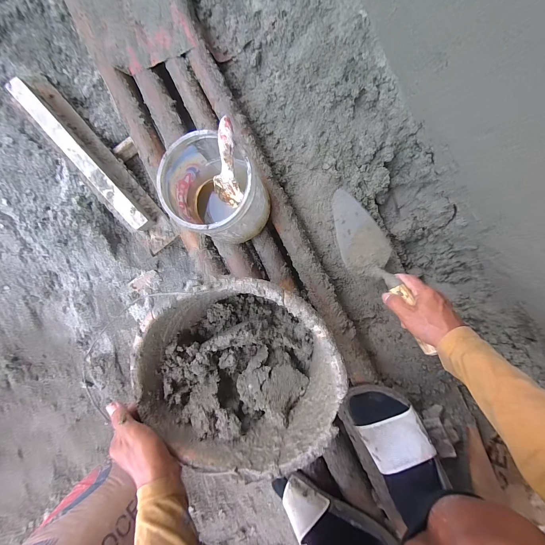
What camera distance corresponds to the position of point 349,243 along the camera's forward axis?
456mm

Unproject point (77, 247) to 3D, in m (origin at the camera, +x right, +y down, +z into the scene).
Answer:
(-0.488, -0.063, 0.643)

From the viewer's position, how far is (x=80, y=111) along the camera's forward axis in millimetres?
604

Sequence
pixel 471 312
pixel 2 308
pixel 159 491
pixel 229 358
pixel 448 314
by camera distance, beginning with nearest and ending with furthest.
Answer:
pixel 159 491, pixel 448 314, pixel 229 358, pixel 471 312, pixel 2 308

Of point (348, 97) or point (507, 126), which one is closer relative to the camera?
point (507, 126)

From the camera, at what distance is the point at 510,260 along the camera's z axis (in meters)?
0.41

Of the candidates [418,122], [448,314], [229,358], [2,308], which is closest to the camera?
[448,314]

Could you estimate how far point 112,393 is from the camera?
2.589ft

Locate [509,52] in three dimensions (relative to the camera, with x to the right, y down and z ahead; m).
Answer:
(0.245, -0.228, 0.267)

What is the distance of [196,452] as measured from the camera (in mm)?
356

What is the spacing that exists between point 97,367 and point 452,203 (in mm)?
1000

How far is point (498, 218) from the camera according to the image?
389 mm

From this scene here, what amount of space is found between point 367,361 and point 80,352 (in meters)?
0.86

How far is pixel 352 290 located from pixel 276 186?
265 millimetres

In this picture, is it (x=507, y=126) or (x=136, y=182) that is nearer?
(x=507, y=126)

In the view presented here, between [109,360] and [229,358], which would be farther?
[109,360]

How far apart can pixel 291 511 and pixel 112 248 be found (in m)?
0.70

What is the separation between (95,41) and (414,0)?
590mm

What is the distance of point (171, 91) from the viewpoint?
52.9cm

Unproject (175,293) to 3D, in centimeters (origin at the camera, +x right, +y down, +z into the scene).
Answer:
(-12.3, 2.7, 32.8)

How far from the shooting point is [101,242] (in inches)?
24.71

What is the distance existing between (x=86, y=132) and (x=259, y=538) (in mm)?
1244

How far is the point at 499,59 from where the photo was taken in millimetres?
279
